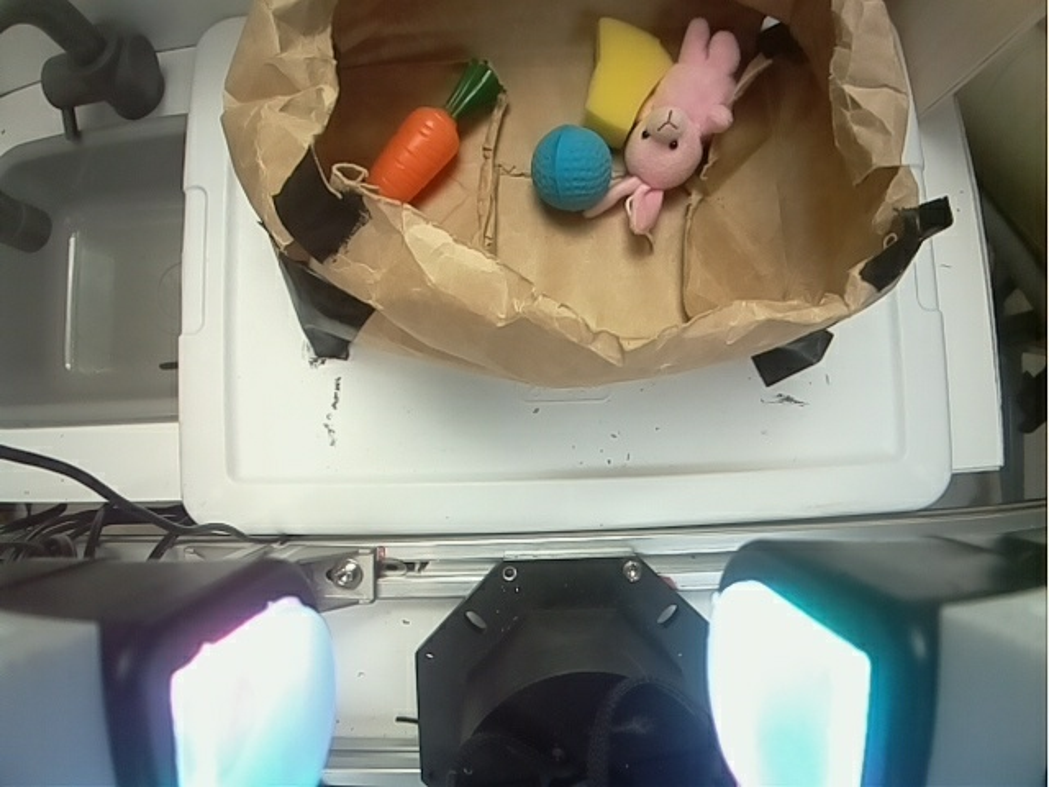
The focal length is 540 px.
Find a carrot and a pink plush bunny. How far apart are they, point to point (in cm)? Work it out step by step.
Carrot: at (423, 146), depth ≈ 26.7 cm
Pink plush bunny: at (685, 110), depth ≈ 25.7 cm
Offset across the image ≈ 13.0 cm
Depth offset = 26.7 - 25.7 = 1.0 cm
Straight-line distance = √(offset across the image² + depth offset²) = √(13.0² + 1.0²) = 13.0 cm
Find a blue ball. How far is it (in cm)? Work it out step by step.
Pixel: (574, 156)
Opposite edges: (571, 125), (571, 210)
Size in pixels = 210 - 125 = 85 px
True size ≈ 4.0 cm
Depth = focal length · true size / size in pixels = 540 · 4.0 / 85 = 25.4 cm
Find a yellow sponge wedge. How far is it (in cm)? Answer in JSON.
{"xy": [631, 58], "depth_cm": 26.5}
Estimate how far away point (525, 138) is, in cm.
29.3
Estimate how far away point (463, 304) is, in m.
0.167
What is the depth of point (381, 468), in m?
0.284
